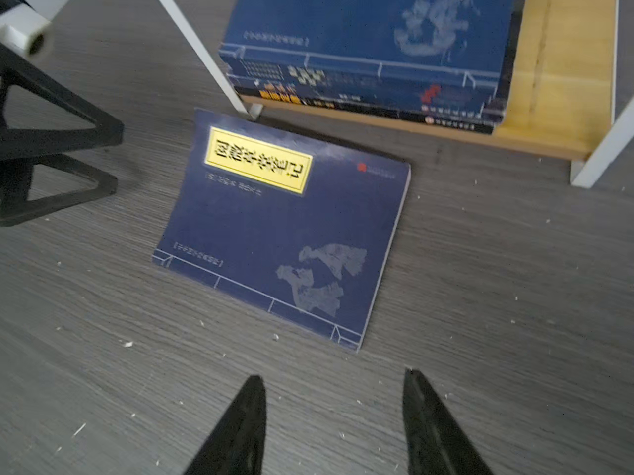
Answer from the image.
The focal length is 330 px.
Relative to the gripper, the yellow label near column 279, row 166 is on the left.
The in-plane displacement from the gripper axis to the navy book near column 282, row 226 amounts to 3.9 centimeters to the left and 5.1 centimeters down.
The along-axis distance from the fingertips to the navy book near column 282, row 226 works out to 16.3 centimeters.
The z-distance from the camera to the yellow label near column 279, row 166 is 27.5 centimeters.
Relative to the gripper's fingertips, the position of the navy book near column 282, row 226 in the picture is higher.
